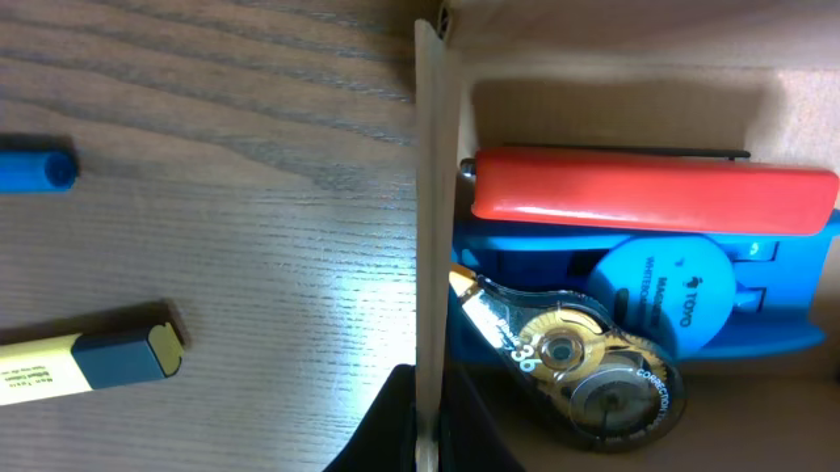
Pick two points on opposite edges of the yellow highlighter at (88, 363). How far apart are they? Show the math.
Actual size ≈ 2.3 cm
Edge pixels: (84, 334), (93, 389)
Apparent size = √((93 - 84)² + (389 - 334)²) = 56 px
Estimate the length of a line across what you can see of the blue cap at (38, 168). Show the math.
Actual size ≈ 1.4 cm
Edge pixels: (38, 151), (38, 192)
Apparent size = 192 - 151 = 41 px
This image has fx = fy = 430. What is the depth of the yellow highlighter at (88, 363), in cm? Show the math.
Depth = focal length × actual size / apparent size = 430 × 2.3 / 56 = 17.7 cm
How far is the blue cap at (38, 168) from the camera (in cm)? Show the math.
Depth = focal length × actual size / apparent size = 430 × 1.4 / 41 = 14.7 cm
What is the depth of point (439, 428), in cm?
7.6
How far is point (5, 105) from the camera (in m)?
0.148
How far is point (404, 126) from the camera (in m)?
0.151
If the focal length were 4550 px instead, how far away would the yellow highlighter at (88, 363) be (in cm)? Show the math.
Depth = focal length × actual size / apparent size = 4550 × 2.3 / 56 = 186.9 cm
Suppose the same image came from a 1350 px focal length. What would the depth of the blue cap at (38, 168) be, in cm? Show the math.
Depth = focal length × actual size / apparent size = 1350 × 1.4 / 41 = 46.1 cm
